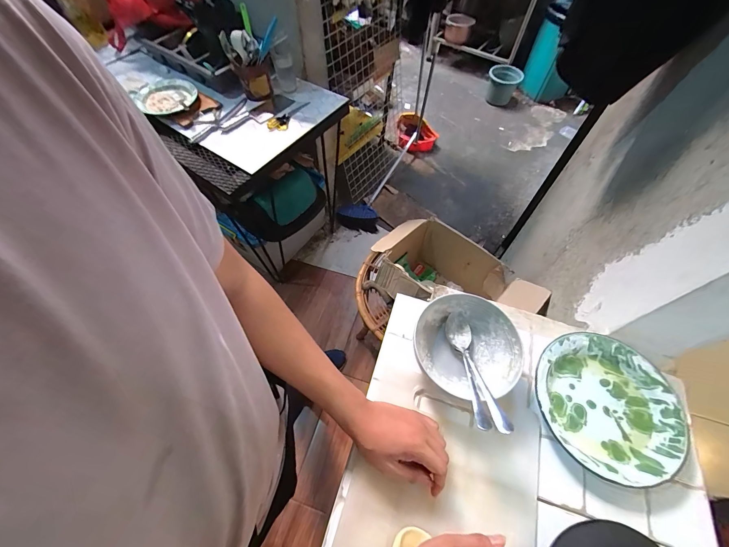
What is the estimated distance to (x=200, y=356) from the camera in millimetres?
253

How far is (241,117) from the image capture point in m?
1.13

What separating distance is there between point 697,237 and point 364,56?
4.864ft

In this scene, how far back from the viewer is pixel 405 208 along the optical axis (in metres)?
1.90

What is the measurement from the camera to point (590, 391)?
50.2 centimetres

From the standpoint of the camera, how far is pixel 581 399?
0.50 metres

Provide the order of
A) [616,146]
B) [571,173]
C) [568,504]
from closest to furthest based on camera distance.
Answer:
[568,504], [616,146], [571,173]

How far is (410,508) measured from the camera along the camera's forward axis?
42.2cm

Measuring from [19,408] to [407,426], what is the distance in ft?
1.24

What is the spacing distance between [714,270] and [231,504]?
1.993ft

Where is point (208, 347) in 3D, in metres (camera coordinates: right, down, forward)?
(-0.131, 0.062, 0.263)

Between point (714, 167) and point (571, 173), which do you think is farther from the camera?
point (571, 173)

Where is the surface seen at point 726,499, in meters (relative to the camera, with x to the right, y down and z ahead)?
(1.248, 0.778, 1.077)

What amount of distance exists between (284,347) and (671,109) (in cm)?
77.7

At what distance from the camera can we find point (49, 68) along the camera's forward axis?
17.3cm

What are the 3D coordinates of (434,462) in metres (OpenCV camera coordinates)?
(0.090, 0.244, 0.404)

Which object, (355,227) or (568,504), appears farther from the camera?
(355,227)

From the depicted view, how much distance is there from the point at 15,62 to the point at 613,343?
73.1cm

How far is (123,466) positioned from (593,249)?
0.84m

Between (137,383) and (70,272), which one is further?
(137,383)

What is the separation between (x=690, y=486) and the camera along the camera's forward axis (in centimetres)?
44.5

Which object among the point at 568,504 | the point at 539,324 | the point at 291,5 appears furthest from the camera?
the point at 291,5

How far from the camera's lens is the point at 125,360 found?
0.641ft
